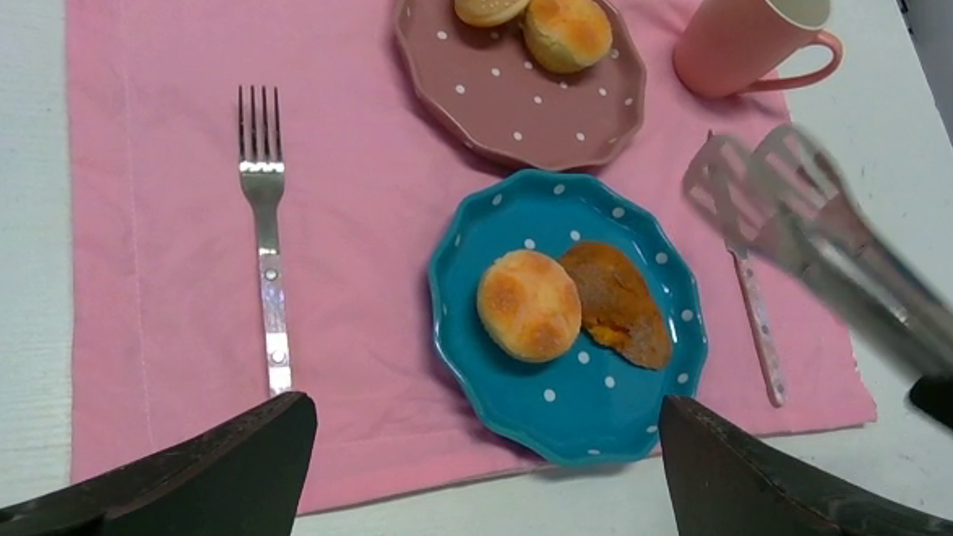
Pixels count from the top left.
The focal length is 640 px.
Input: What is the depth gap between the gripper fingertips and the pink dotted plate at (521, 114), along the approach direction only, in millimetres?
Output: 323 millimetres
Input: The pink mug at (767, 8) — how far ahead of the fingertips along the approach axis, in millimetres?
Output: 382 millimetres
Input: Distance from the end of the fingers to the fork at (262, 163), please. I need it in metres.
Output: 0.283 metres
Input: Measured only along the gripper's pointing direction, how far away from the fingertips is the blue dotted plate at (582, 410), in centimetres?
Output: 13.5 centimetres
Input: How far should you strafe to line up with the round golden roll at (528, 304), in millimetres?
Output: right: 16 millimetres
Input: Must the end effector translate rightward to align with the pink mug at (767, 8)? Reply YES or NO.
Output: YES
